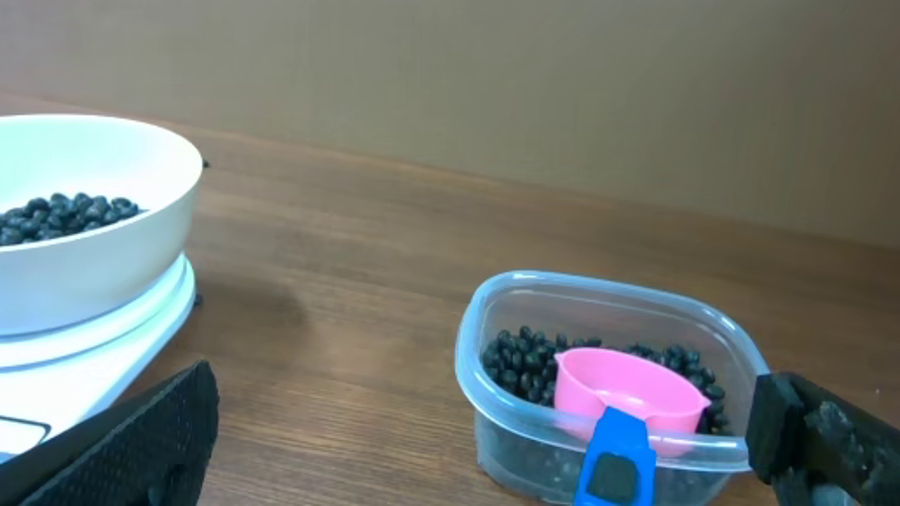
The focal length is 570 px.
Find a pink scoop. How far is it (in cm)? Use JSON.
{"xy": [606, 377], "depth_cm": 30.9}
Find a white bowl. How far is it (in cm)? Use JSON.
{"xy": [23, 288], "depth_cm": 25.2}
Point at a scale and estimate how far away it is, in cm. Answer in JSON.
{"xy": [28, 382], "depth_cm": 27.4}
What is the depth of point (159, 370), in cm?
32.3
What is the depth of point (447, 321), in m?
0.404
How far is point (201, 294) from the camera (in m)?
0.387
